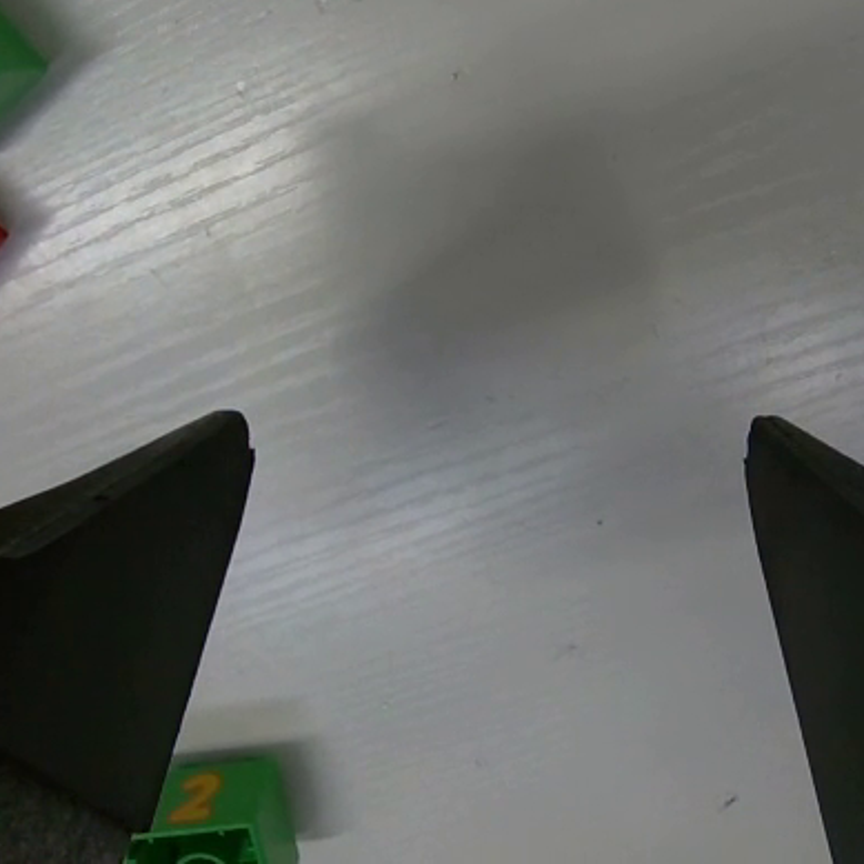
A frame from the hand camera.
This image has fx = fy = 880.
### Between saying the dark green lego located at (x=225, y=814) is on the photo's right and saying it is on the photo's left, which is the mistake, the second or the first?
the first

### In an upside-down mirrored copy of this picture, flipped only top to bottom, which half holds the dark green lego located at (x=225, y=814): right or left?
left

